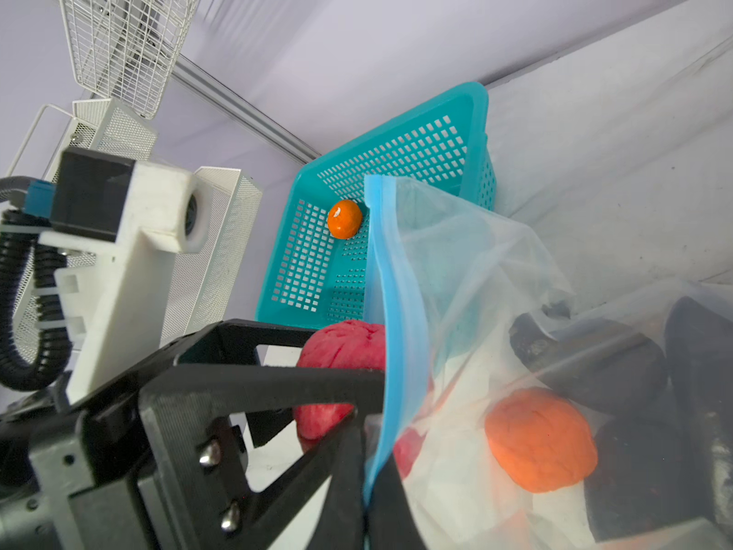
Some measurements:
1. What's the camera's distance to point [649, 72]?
roughly 0.273 m
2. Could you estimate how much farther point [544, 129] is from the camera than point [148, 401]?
roughly 0.240 m
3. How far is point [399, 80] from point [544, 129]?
roughly 0.239 m
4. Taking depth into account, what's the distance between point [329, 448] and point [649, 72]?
roughly 0.385 m
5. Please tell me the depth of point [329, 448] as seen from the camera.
roughly 0.116 m
